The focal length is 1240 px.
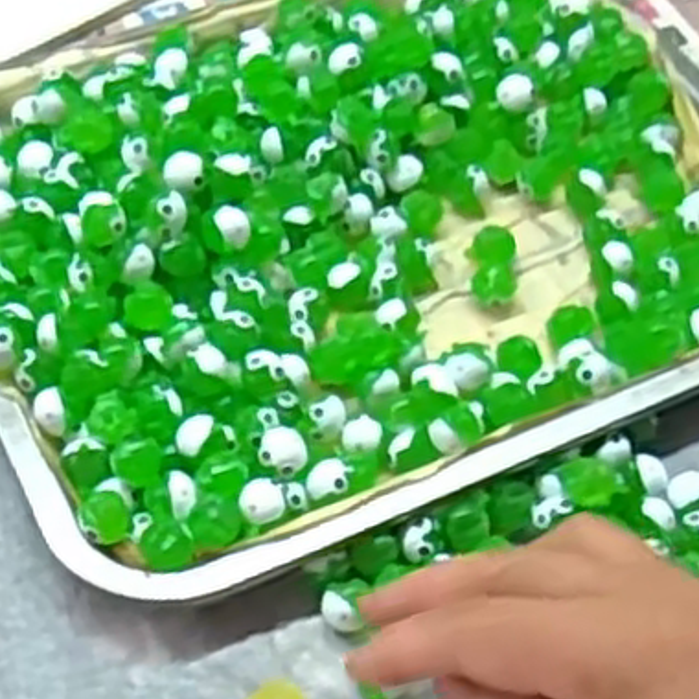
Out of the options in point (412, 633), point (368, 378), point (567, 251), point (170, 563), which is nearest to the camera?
point (412, 633)

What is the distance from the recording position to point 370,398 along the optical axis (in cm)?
40.8

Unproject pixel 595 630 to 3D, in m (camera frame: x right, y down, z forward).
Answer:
(0.057, 0.065, 0.286)

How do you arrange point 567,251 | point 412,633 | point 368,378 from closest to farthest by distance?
point 412,633, point 368,378, point 567,251

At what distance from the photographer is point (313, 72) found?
18.47 inches

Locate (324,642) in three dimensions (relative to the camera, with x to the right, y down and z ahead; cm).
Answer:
(-0.7, 8.7, 36.3)

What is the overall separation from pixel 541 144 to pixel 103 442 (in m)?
0.212

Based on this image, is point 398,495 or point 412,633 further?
point 398,495

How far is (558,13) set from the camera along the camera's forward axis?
522mm

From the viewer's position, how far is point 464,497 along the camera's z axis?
0.383 m

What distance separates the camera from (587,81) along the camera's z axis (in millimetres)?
504

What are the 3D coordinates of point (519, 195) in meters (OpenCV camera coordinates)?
(0.064, -0.058, 0.482)

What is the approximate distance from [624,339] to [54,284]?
191mm

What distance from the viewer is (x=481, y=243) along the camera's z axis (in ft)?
1.490

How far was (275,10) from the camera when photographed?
50.9cm

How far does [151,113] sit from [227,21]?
0.259 ft

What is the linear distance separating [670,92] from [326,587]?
0.254 meters

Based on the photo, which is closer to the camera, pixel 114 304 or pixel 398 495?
pixel 398 495

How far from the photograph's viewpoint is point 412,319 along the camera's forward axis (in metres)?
0.429

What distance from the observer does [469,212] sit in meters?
0.475

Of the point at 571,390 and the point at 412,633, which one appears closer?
the point at 412,633

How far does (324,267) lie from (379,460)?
8.0cm

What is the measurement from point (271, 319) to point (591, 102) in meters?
0.169
